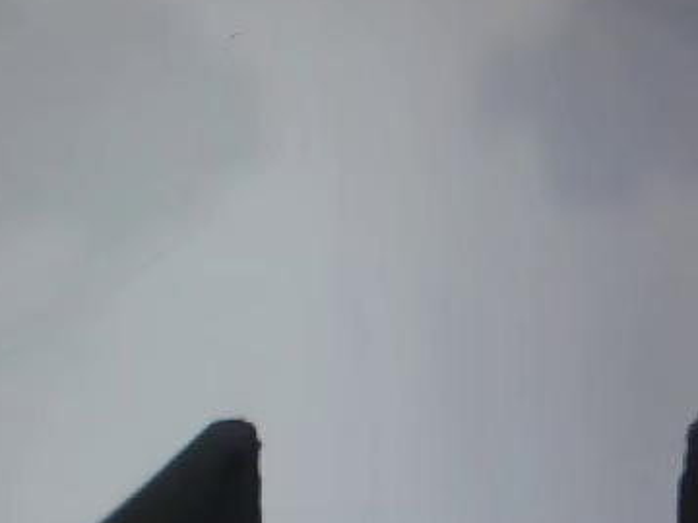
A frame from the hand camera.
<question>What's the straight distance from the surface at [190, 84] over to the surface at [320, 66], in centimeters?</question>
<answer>3.6 centimeters</answer>
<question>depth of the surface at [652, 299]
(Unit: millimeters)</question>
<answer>266 millimeters</answer>
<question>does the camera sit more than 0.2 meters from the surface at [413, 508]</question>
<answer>yes</answer>
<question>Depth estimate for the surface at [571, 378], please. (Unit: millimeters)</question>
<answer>268 millimeters</answer>
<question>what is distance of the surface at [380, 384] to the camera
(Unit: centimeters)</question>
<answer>27.0 centimeters</answer>
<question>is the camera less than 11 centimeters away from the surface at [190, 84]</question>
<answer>no</answer>
